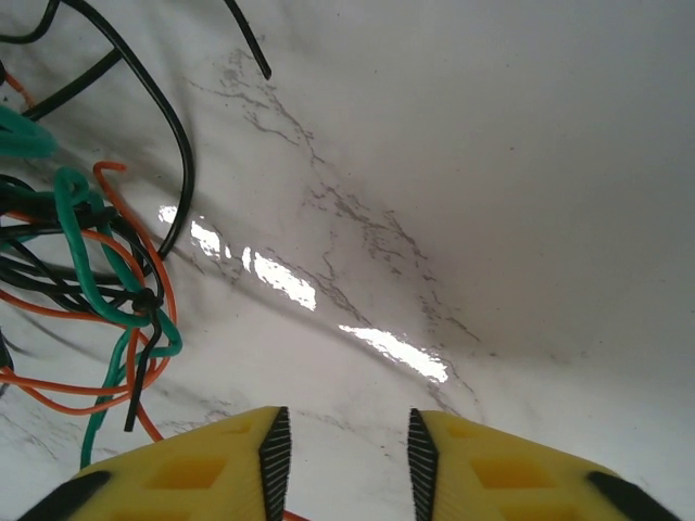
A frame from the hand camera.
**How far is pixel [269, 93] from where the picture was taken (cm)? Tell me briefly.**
Depth: 10.0 cm.

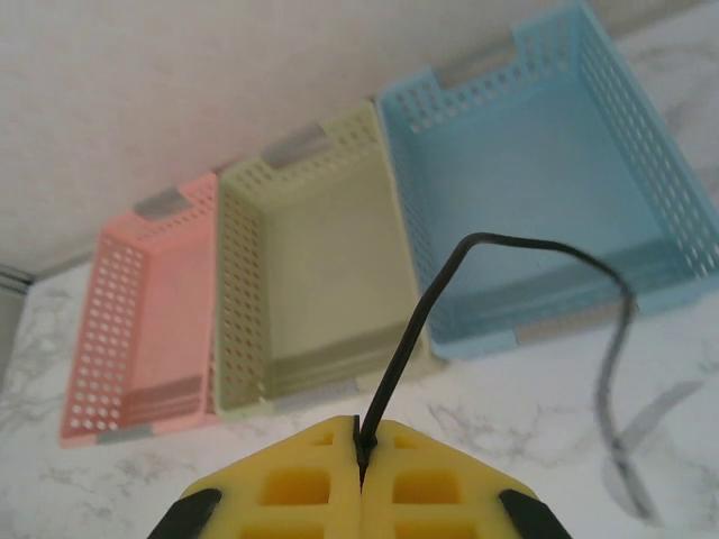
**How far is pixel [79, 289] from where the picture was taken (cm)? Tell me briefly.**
Depth: 71.5 cm.

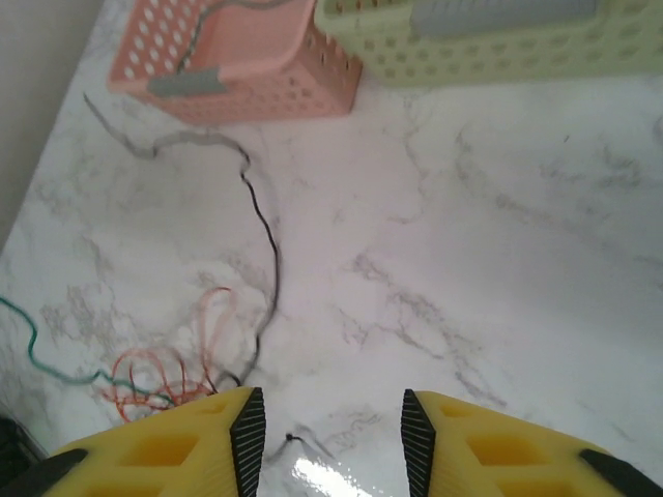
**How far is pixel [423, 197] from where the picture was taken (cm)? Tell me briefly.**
Depth: 26.5 cm.

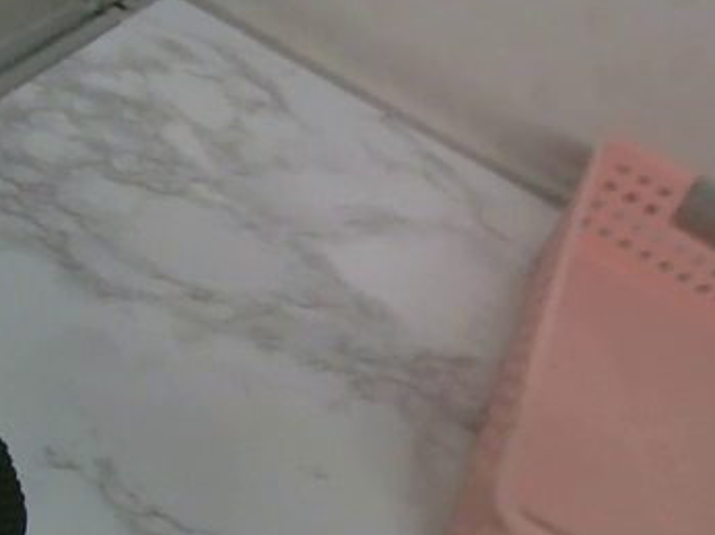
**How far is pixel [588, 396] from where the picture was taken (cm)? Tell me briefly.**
Depth: 43.5 cm.

